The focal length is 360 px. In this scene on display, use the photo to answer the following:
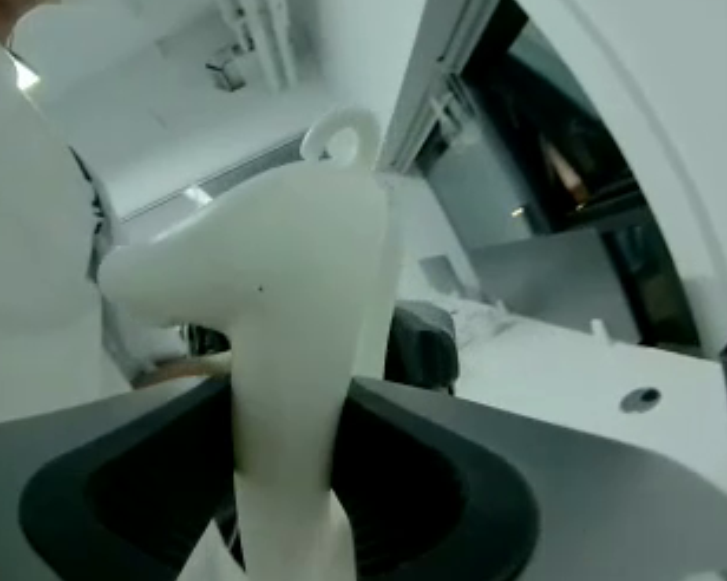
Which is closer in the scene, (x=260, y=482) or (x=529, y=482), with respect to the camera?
(x=529, y=482)

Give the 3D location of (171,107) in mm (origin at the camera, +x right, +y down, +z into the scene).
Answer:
(-1540, -1439, 2318)

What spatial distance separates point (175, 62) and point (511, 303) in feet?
9.757

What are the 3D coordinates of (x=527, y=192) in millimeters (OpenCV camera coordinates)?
(667, -358, 1378)

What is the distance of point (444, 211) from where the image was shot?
2643mm

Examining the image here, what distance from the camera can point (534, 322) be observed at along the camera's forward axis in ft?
3.495

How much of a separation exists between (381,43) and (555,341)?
1309 mm

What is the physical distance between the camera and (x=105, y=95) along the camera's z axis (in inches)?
85.75

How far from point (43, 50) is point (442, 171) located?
10.000 ft

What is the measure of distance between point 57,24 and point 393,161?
267.8 centimetres

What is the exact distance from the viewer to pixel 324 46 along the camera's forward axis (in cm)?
209.3

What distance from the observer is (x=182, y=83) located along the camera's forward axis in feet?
7.558

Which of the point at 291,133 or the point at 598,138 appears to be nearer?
the point at 598,138

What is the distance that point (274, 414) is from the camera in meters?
0.094

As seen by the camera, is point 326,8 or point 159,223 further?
point 159,223

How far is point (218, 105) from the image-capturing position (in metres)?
2.397

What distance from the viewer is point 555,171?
134.5cm

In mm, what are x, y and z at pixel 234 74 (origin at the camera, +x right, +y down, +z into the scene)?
(-982, -1689, 2320)

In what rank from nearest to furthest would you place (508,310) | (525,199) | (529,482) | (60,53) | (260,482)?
(529,482) < (260,482) < (508,310) < (525,199) < (60,53)

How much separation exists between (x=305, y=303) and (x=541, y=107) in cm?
160.7

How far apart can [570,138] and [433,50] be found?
66.0cm

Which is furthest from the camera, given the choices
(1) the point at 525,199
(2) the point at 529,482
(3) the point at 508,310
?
(1) the point at 525,199

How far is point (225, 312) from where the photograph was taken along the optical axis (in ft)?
0.301
